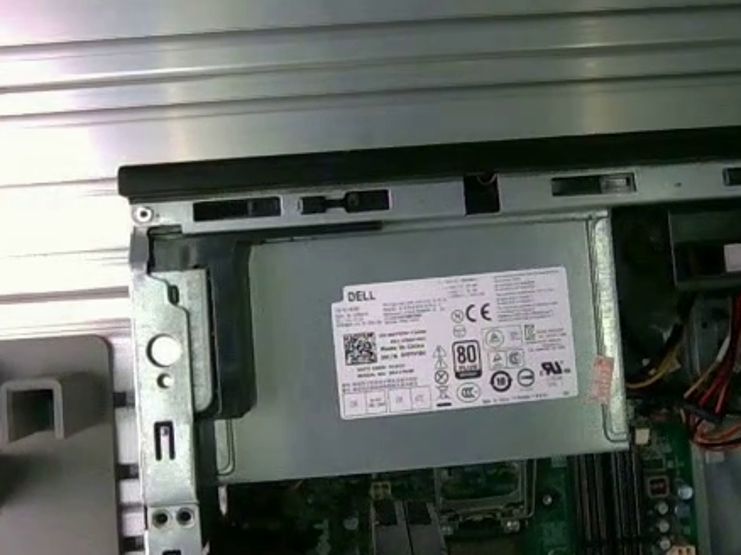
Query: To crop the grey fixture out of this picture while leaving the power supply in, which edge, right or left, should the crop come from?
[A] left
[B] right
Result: [A]
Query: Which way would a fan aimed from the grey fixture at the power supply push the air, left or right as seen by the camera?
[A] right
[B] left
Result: [A]
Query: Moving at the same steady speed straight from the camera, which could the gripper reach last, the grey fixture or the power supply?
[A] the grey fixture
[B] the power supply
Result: [A]
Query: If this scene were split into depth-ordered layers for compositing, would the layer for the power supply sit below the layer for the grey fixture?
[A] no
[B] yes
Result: [A]
